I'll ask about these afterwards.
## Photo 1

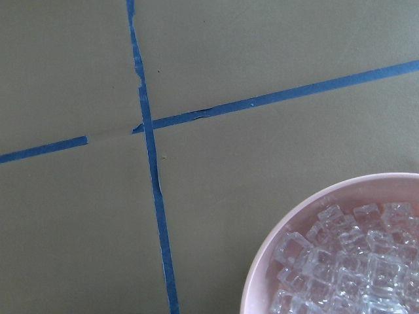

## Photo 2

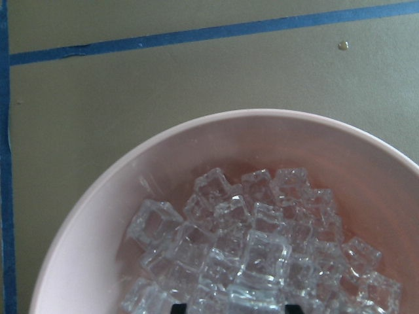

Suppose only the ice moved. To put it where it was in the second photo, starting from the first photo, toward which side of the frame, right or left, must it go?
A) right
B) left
B
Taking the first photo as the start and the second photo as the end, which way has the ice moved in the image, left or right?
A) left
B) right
A
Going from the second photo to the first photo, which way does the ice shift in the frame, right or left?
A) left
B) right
B
